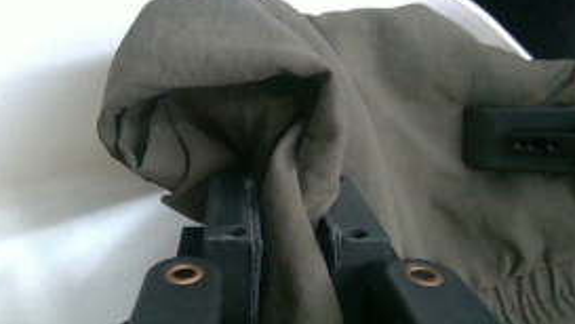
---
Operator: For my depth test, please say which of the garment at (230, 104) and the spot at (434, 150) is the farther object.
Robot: The spot at (434, 150) is further away.
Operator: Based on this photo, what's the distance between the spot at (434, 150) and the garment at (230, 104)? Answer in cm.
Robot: 12.4 cm
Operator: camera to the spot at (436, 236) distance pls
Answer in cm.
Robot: Estimated at 19.5 cm.
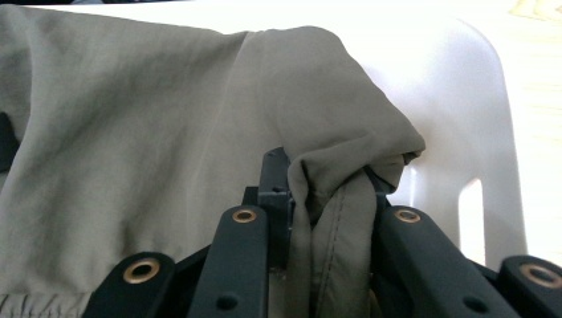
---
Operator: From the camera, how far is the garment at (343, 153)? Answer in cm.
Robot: Roughly 8.1 cm.
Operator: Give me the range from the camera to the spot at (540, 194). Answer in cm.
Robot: Maybe 15.9 cm.
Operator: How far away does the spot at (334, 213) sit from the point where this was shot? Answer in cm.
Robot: About 7.5 cm from the camera.
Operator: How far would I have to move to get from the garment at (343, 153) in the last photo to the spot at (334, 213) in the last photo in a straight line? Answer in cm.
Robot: Estimated: 1.7 cm.
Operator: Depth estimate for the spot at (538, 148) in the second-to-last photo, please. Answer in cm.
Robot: Approximately 18.9 cm.
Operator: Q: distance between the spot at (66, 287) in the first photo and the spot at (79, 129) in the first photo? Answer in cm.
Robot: It's about 6.1 cm.
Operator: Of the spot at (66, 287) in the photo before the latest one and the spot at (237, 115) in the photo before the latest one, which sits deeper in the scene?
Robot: My answer is the spot at (66, 287) in the photo before the latest one.
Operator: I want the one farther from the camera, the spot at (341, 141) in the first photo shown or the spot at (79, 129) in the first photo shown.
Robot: The farther one is the spot at (79, 129) in the first photo shown.
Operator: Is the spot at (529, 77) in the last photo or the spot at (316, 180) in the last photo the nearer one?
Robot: The spot at (316, 180) in the last photo.
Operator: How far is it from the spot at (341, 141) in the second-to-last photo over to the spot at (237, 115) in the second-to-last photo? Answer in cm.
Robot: The distance is about 2.4 cm.
